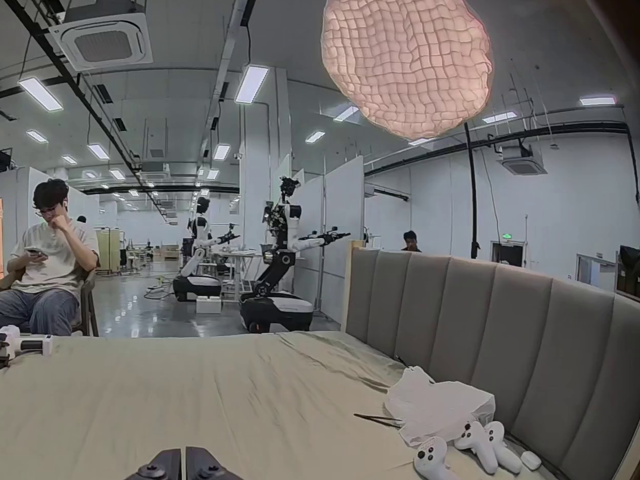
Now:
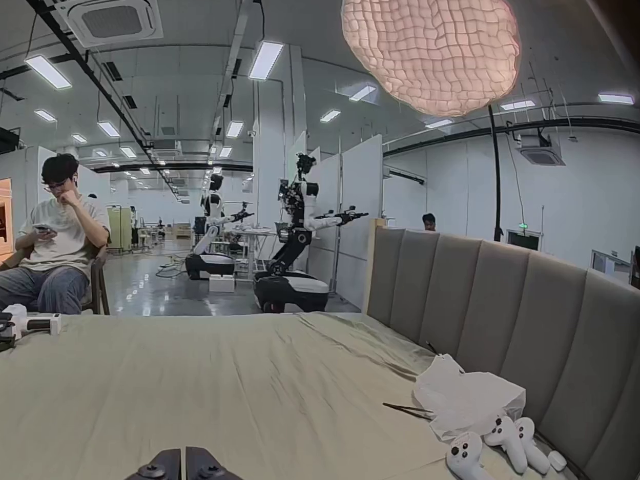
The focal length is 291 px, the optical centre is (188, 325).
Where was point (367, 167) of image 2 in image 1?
[349, 188]
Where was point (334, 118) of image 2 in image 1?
[319, 138]
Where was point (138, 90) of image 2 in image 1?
[127, 113]
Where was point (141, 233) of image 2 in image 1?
[129, 254]
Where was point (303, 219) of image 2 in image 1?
[287, 241]
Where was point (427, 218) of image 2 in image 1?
[408, 236]
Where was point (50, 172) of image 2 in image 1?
[42, 197]
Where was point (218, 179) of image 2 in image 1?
[205, 201]
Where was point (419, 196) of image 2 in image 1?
[403, 213]
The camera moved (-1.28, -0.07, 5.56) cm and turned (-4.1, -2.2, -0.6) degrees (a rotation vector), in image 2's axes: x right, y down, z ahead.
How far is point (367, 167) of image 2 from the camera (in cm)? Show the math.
Match in image 1: (349, 188)
Lens distortion: too large to triangulate
Depth: about 220.2 cm
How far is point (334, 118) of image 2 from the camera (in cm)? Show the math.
Match in image 1: (319, 138)
Lens distortion: too large to triangulate
Depth: about 542.1 cm
